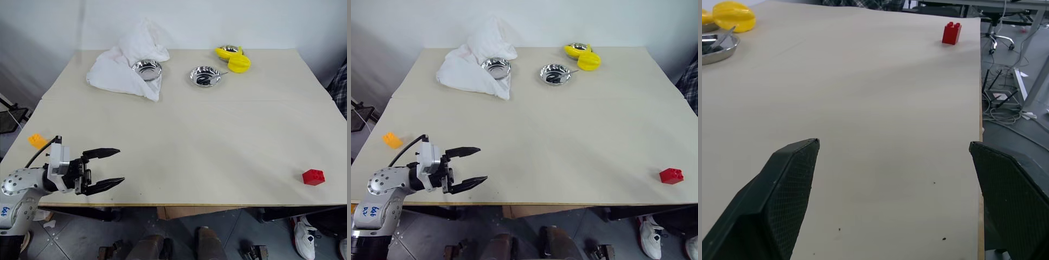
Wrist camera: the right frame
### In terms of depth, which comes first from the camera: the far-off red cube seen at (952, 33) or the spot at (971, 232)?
The spot at (971, 232) is the nearer one.

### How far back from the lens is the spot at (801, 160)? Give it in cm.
Maybe 8.1 cm.

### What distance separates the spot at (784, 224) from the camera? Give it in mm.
Roughly 67 mm from the viewpoint.

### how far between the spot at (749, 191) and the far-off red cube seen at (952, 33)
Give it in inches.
Straight line: 21.7 in.

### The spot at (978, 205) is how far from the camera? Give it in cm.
19.2 cm from the camera.

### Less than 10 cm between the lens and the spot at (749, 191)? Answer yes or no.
Yes.

